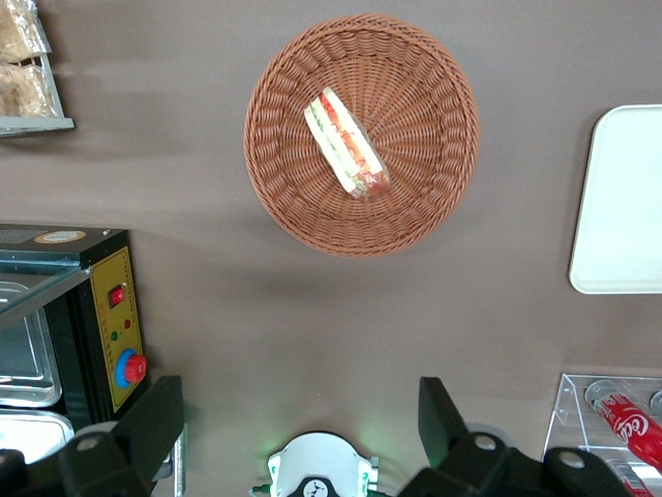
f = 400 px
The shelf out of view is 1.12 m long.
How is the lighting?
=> The lighting is fairly even, with soft shadows around the objects.
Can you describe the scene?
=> A wrapped sandwich lies in a round woven basket on a grey-brown surface, with a pale rectangular tray to the right. A black appliance with a yellow control panel is at the left, and red bottles sit in a clear container at the lower right. Dark gripper parts and a white device show along the bottom edge.
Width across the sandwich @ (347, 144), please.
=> 2.1 inches
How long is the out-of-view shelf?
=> 1.12 m
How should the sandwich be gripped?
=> Gently, across its narrow width.
